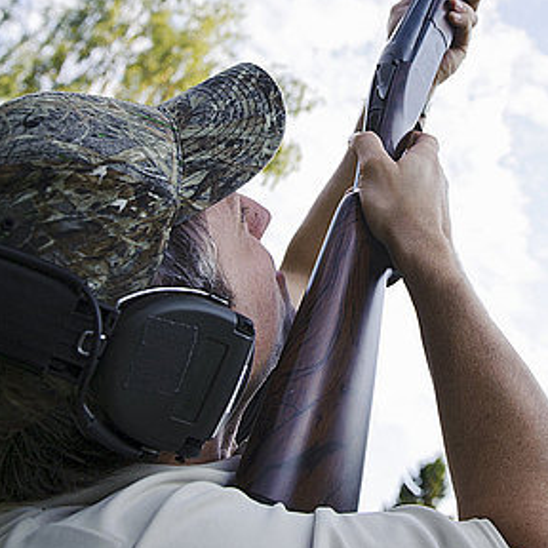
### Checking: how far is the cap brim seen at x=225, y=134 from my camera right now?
Approximately 61.8 cm

